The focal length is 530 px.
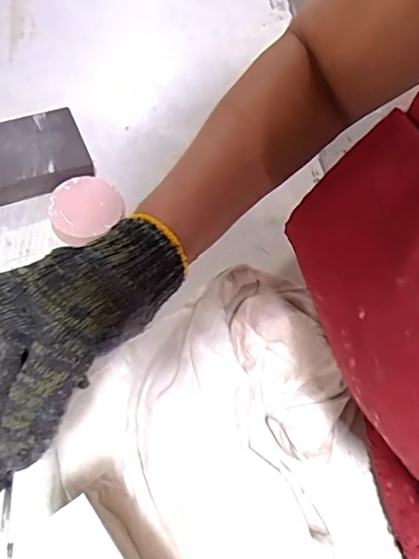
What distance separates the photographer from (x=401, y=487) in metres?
0.344

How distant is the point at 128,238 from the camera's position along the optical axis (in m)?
0.272

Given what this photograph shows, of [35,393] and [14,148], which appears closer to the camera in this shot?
[35,393]

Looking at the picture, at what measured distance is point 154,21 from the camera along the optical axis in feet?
1.975

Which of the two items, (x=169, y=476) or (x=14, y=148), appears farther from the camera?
(x=14, y=148)

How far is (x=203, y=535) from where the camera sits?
33.9 cm

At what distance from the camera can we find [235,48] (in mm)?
584

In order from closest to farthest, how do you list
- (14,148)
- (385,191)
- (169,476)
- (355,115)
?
(385,191)
(169,476)
(355,115)
(14,148)

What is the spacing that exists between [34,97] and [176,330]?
30.9cm

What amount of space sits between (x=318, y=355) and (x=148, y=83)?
0.350 metres

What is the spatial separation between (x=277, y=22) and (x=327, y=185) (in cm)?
45.3

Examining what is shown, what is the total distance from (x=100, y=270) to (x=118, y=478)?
17.2 centimetres

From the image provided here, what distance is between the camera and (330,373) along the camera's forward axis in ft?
1.174

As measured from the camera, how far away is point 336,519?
373mm

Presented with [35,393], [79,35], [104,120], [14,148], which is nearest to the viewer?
[35,393]

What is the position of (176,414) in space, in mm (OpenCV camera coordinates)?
(-22, 88, 343)

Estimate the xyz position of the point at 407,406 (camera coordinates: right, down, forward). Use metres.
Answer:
(0.071, 0.045, 0.189)

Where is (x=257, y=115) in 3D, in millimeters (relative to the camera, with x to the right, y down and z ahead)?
(29, -100, 329)

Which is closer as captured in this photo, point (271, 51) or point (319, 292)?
point (319, 292)

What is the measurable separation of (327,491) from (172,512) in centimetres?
11.7

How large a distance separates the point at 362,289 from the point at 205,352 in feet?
0.491

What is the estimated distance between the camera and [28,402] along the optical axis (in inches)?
9.32

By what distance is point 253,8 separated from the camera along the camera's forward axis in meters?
0.615
